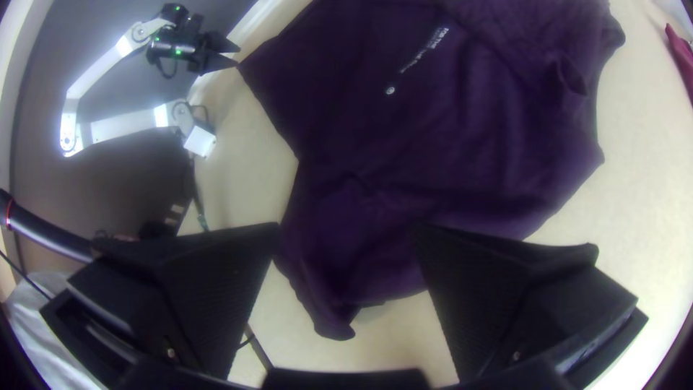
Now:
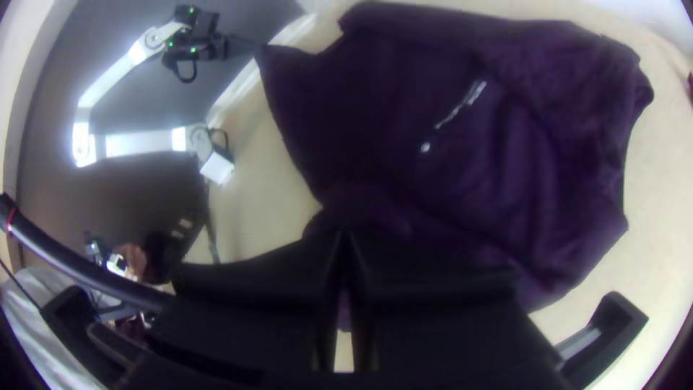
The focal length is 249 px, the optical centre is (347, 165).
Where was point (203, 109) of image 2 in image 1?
[183, 90]
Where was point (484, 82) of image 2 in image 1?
[447, 28]
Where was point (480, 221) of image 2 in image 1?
[447, 153]
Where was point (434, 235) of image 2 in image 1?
[403, 170]
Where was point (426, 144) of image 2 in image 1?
[391, 88]
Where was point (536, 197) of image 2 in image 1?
[503, 128]
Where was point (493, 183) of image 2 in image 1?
[458, 117]
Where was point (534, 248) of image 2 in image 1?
[505, 176]
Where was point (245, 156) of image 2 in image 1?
[226, 126]
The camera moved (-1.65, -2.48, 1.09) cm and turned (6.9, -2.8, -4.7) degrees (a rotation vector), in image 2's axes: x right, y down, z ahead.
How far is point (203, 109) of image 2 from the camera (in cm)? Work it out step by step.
Same point in image 1: (183, 90)
Lens distortion: too large to triangulate
Estimated depth ≈ 104.4 cm
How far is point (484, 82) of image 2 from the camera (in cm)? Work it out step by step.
Same point in image 1: (447, 28)
Lens distortion: too large to triangulate
Estimated depth ≈ 23.4 cm
